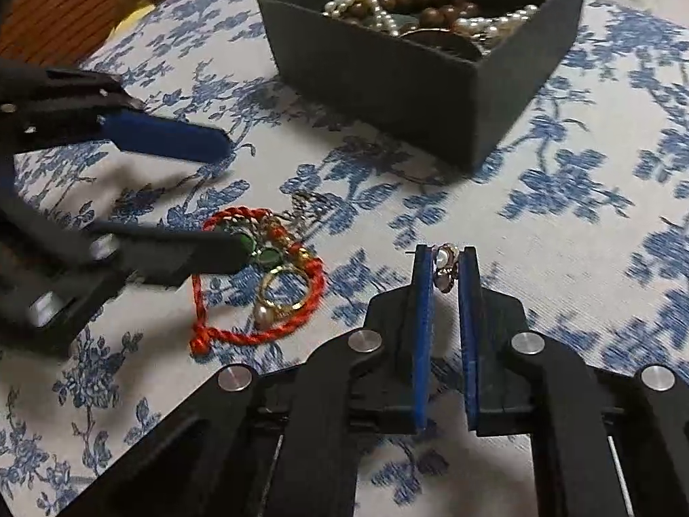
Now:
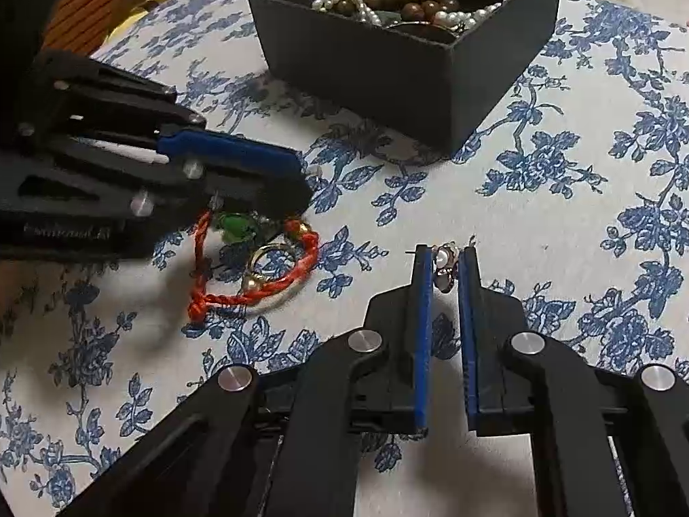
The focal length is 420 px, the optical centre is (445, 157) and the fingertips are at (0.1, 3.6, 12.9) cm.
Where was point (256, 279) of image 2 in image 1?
[267, 306]
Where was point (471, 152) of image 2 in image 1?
[493, 171]
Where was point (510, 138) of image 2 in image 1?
[533, 156]
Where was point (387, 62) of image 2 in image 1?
[406, 72]
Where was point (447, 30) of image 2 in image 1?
[468, 39]
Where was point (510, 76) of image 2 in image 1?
[532, 88]
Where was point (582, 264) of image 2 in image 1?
[606, 293]
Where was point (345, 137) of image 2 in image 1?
[360, 151]
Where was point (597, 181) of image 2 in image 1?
[622, 203]
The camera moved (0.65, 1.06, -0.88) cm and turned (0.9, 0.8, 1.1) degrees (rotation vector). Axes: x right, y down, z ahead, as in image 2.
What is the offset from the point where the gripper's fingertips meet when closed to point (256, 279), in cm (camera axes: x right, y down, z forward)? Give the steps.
Match in image 1: (267, 306)
Lens distortion: significant, but it mostly cancels in the depth
With the camera's turn undone = (267, 306) rotated by (-0.9, -0.8, -1.1) degrees = (262, 318)
Disparity in y = 318 - 279 = 39 px
Pixels from centre = 318 - 157 = 161 px
Depth = (focal length · move down - pixels from centre · move ahead) / disparity = (420 · 1.06 - 161 · (-0.88)) / 39 = (445.2 - (-141.68)) / 39 = 586.88 / 39 = 15.0 cm
Right of the camera ≈ -7.5 cm
Down from the camera ≈ 4.9 cm
From the fingertips = (right, down, depth) - fingertips = (-7.5, 4.9, 15.0) - (0.1, 3.6, 12.9) = (-7.6, 1.3, 2.1) cm
Would closing now pinch that exact spot? no
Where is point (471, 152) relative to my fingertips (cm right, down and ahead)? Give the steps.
Match in image 1: (493, 171)
Lens distortion: small
With the camera's turn undone = (493, 171) rotated by (-0.9, -0.8, -1.1) degrees = (487, 177)
Disparity in y = 177 - 152 = 25 px
Pixels from centre = 177 - 157 = 20 px
Depth = (focal length · move down - pixels from centre · move ahead) / disparity = (420 · 1.06 - 20 · (-0.88)) / 25 = (445.2 - (-17.6)) / 25 = 462.8 / 25 = 18.5 cm
Right of the camera = (x - centre x) · depth / focal length = (471 - 445) · 18.5 / 420 = 1.1 cm
Down from the camera = (y - centre y) · depth / focal length = (152 - 157) · 18.5 / 420 = -0.2 cm
From the fingertips = (right, down, depth) - fingertips = (1.1, -0.2, 18.5) - (0.1, 3.6, 12.9) = (1.0, -3.8, 5.6) cm
Would closing now pinch that exact spot? no
